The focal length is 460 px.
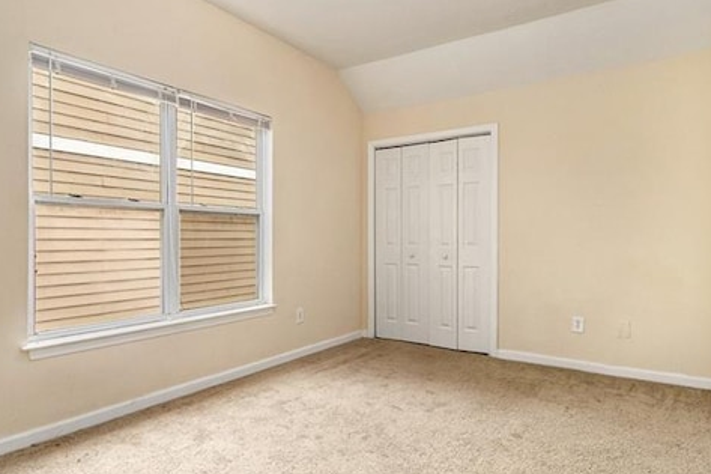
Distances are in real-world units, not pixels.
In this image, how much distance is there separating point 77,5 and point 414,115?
309cm

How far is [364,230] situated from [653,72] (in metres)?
2.74

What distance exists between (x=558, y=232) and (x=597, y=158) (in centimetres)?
64

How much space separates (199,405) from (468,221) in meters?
2.89

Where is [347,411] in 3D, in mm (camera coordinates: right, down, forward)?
(-52, 1089, 2835)

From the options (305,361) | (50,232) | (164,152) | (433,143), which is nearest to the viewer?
(50,232)

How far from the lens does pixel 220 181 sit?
346 centimetres

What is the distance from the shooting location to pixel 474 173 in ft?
14.6

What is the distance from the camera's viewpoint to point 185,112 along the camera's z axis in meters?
3.16

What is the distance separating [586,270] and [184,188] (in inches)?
127

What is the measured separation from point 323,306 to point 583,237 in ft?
7.60

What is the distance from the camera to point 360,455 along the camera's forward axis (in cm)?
225

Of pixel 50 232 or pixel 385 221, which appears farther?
pixel 385 221

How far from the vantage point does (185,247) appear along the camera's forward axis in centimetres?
316

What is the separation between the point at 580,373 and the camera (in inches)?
150

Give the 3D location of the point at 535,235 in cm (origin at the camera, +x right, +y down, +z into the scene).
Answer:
(154, 0, 416)

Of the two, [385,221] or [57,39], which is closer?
[57,39]

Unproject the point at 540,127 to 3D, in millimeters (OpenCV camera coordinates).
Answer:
(1558, -926, 4146)

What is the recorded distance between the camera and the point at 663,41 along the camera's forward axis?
3.62 meters

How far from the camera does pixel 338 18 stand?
356 centimetres

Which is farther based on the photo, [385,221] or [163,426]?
[385,221]

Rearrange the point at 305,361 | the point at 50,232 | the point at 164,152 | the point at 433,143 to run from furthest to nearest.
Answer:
1. the point at 433,143
2. the point at 305,361
3. the point at 164,152
4. the point at 50,232

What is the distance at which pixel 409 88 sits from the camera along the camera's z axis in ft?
15.0
